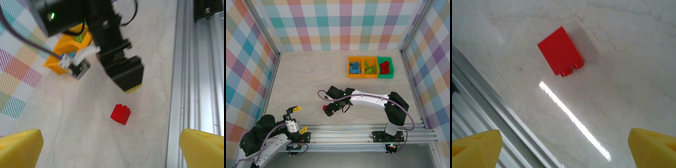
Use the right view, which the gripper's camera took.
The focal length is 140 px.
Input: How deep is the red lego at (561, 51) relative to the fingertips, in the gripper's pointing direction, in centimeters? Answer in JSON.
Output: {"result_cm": 6.9}
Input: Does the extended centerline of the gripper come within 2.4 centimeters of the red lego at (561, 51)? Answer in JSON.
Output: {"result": false}
